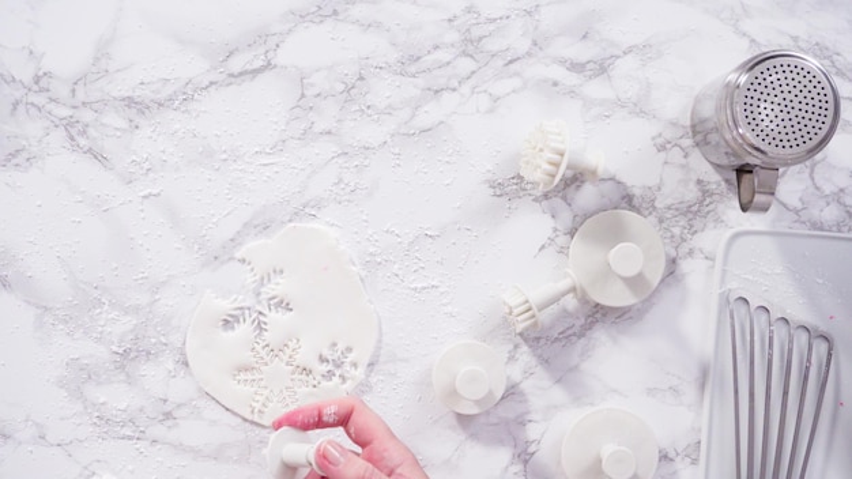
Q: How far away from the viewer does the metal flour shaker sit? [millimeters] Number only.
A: 726
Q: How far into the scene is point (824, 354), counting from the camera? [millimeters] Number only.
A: 780
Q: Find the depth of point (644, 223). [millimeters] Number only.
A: 768
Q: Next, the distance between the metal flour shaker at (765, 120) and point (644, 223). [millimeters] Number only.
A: 104
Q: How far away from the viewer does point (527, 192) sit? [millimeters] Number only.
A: 781
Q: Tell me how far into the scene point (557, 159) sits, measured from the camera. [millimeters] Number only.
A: 737
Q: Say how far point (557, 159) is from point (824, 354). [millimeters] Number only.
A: 231
